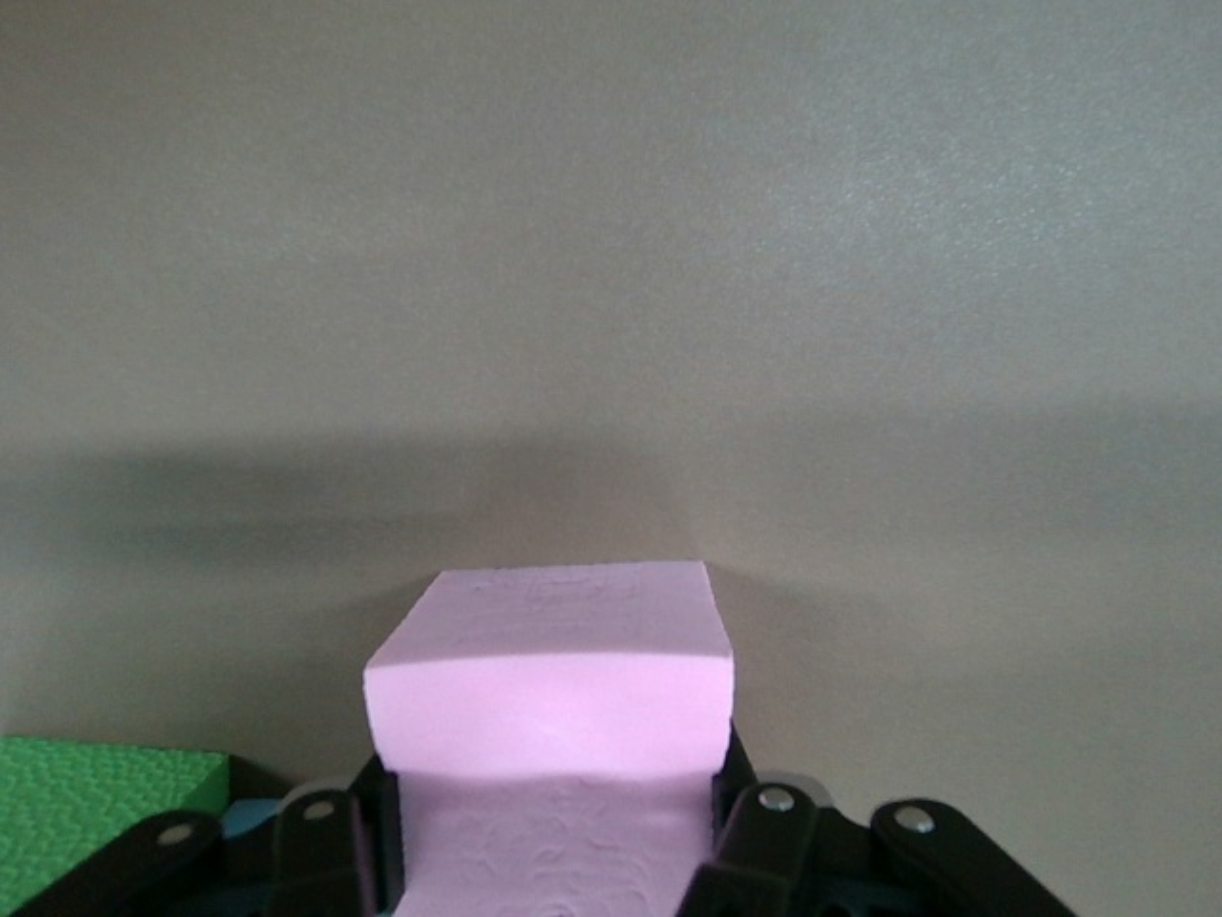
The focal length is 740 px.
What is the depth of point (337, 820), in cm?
10.9
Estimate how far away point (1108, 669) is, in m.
0.178
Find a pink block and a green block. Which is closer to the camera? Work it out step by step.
Pink block: pixel (554, 667), depth ≈ 11.8 cm
Green block: pixel (96, 812), depth ≈ 16.6 cm
Compare the depths: 11.8 < 16.6
Answer: pink block
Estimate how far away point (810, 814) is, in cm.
11.0
